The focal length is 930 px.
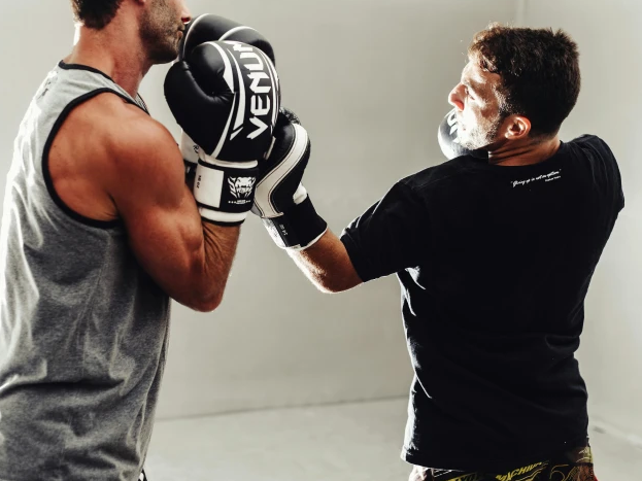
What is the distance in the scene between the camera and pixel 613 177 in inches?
80.5

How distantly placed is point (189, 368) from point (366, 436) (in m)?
0.80

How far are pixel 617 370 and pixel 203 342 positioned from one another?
177 centimetres

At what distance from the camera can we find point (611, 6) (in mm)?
3951

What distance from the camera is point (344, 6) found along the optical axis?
13.2ft

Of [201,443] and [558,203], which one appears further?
[201,443]

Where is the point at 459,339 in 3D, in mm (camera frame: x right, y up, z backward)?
(281, -201, -1897)

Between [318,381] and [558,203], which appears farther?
[318,381]

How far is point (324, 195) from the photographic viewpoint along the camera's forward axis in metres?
4.13

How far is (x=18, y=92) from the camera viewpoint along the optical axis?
348cm

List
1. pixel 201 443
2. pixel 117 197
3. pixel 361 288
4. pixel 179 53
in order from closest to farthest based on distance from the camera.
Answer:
pixel 117 197 < pixel 179 53 < pixel 201 443 < pixel 361 288

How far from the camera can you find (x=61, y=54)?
354 cm

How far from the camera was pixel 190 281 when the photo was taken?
1.49 metres

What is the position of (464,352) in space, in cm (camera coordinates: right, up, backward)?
(29, -23, -189)

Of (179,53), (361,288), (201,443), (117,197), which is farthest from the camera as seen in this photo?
(361,288)

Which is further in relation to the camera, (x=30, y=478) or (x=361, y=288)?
(x=361, y=288)

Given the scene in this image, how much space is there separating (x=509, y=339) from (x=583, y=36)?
2.60 meters

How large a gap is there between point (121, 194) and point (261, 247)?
2637mm

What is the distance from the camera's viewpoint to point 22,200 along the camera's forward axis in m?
1.44

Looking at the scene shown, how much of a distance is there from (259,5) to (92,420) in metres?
2.69

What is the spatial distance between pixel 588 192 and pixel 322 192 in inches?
89.0

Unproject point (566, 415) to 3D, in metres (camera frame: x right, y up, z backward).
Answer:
(0.51, -0.36, -1.93)

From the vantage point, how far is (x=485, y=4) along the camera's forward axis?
4362mm
